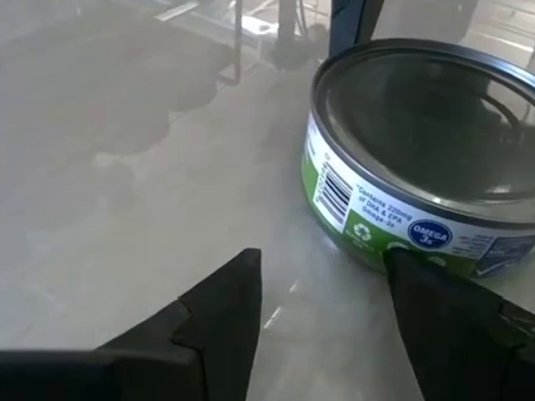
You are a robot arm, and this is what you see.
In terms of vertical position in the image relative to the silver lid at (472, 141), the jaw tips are further down.
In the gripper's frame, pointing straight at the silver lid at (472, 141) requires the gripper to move up.
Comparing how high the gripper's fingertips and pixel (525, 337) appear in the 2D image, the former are higher.
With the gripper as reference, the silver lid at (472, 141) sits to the right.
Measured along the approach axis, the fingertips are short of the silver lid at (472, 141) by 0.6 cm.
